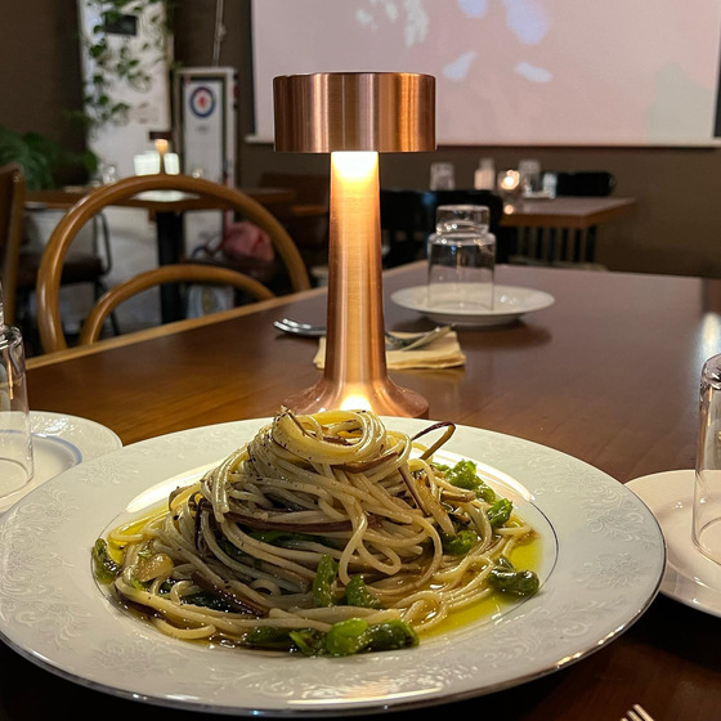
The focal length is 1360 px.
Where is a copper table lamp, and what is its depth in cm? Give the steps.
Position in the image: (355, 219)
Opposite edges: (353, 72), (358, 407)
Apparent size = sqrt((358 - 353)^2 + (407 - 72)^2) = 335 px
Real size: about 21.3 cm
Depth = focal length * real size / apparent size = 1360 * 21.3 / 335 = 86.5 cm
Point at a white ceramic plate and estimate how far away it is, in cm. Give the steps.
Position in the image: (475, 318)
Opposite edges: (393, 301), (552, 303)
Apparent size = sqrt((552 - 393)^2 + (303 - 301)^2) = 159 px
Real size: about 14.7 cm
Depth = focal length * real size / apparent size = 1360 * 14.7 / 159 = 125.7 cm
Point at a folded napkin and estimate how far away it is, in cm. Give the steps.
Position in the image: (415, 358)
Opposite edges: (313, 359), (462, 353)
Apparent size = sqrt((462 - 313)^2 + (359 - 353)^2) = 149 px
Real size: about 11.7 cm
Depth = focal length * real size / apparent size = 1360 * 11.7 / 149 = 106.8 cm
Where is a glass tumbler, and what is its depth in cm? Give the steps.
Position in the image: (461, 260)
Opposite edges: (460, 312), (462, 205)
Apparent size = sqrt((462 - 460)^2 + (312 - 205)^2) = 107 px
Real size: about 10.1 cm
Depth = focal length * real size / apparent size = 1360 * 10.1 / 107 = 128.4 cm
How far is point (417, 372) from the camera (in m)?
1.048
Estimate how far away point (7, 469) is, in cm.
82.4
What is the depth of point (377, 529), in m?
0.699
